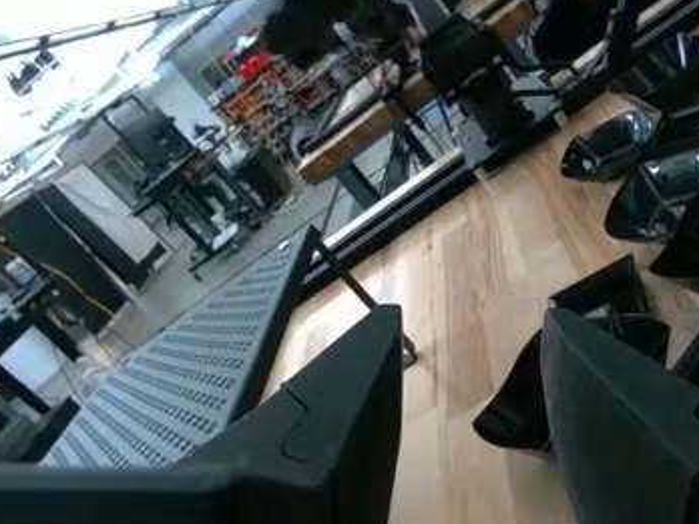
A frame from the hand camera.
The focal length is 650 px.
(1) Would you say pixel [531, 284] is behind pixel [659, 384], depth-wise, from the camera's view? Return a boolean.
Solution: True
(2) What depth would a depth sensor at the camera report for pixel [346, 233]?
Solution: 858 mm
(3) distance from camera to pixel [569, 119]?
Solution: 716 mm
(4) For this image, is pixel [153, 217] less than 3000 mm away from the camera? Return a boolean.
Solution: False
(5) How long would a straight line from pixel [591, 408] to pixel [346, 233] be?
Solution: 779 mm
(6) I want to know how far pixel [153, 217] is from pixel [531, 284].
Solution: 4277 mm
